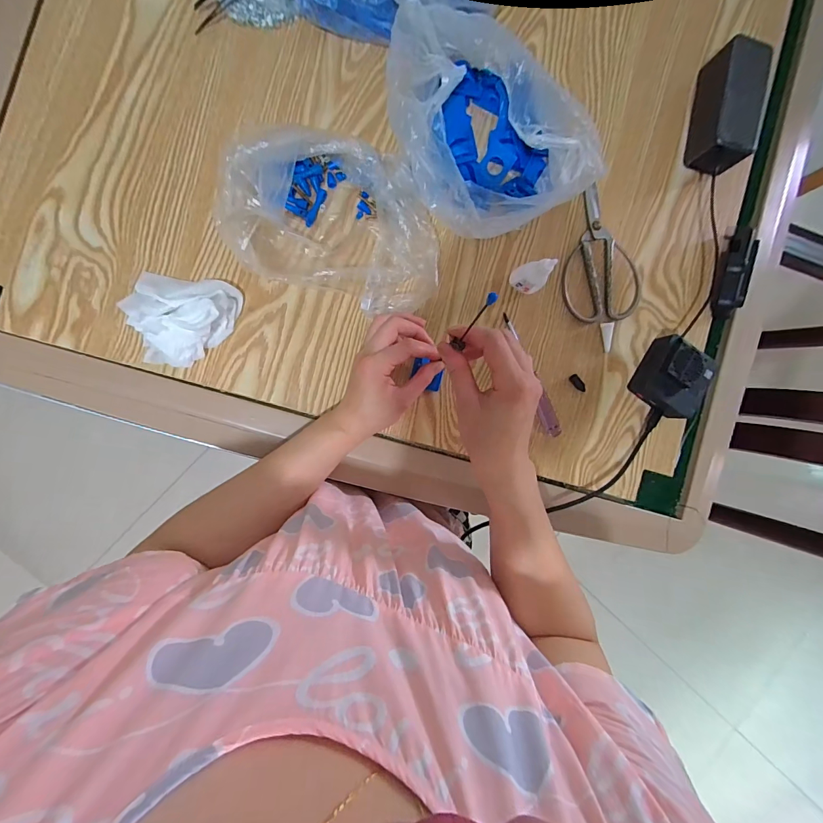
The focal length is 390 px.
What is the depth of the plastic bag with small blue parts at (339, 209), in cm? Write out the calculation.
Edge pixels: (221, 179), (438, 257)
Actual size ~ 22.9 cm
Size in pixels = sqrt((438 - 221)**2 + (257 - 179)**2) = 231 px
Depth = focal length * actual size / size in pixels = 390 * 22.9 / 231 = 38.7 cm
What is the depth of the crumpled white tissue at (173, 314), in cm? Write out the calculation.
Edge pixels: (117, 305), (243, 305)
Actual size ~ 12.3 cm
Size in pixels = 243 - 117 = 126 px
Depth = focal length * actual size / size in pixels = 390 * 12.3 / 126 = 38.1 cm
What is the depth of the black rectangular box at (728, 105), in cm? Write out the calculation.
Edge pixels: (741, 34), (714, 175)
Actual size ~ 17.2 cm
Size in pixels = sqrt((741 - 714)**2 + (175 - 34)**2) = 144 px
Depth = focal length * actual size / size in pixels = 390 * 17.2 / 144 = 46.6 cm
